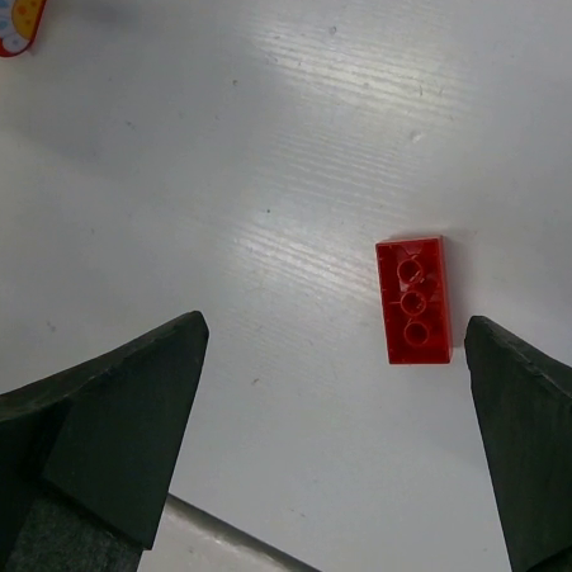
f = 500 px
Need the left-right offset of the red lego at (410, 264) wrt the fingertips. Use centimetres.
3 cm to the right, approximately.
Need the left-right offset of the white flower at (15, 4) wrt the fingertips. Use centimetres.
20 cm to the left, approximately.
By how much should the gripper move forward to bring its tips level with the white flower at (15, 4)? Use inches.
Still 9 in.
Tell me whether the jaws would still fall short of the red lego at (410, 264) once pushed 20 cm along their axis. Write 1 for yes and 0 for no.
0
